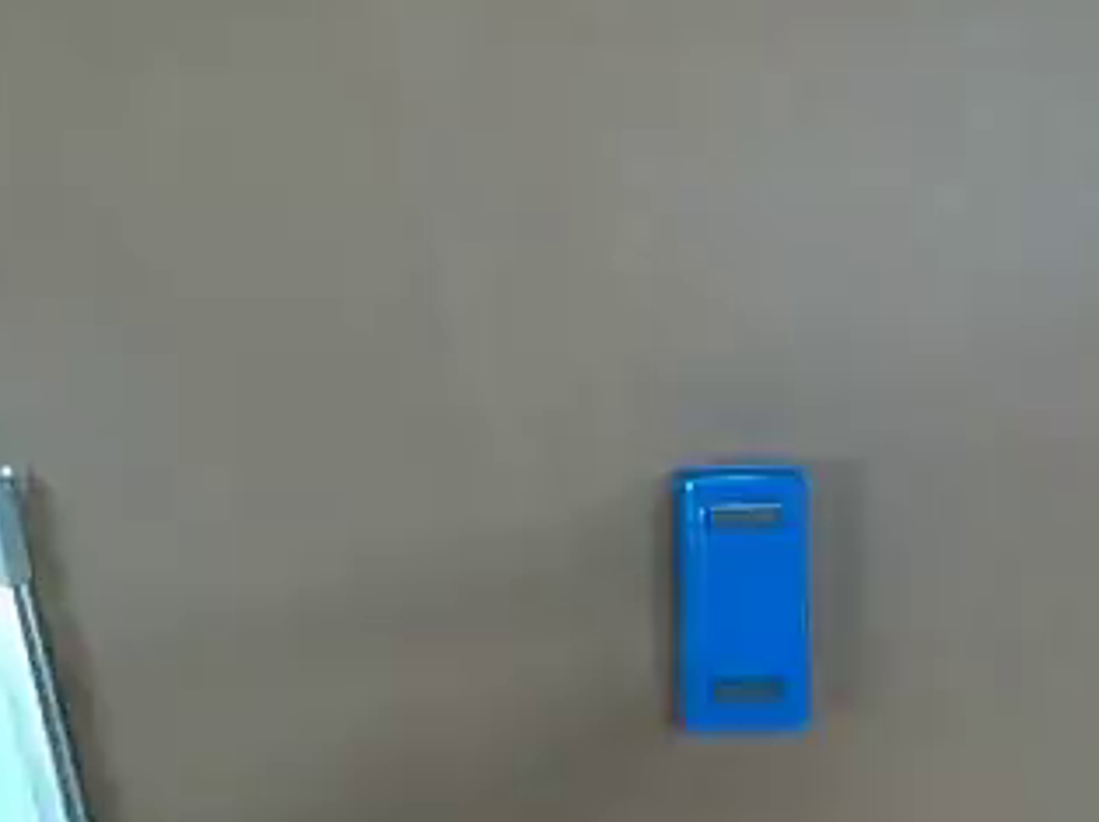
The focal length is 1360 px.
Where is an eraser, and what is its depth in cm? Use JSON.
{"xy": [743, 599], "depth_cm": 54.9}
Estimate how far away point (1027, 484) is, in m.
0.577
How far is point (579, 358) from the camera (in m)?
0.576
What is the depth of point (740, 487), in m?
0.546
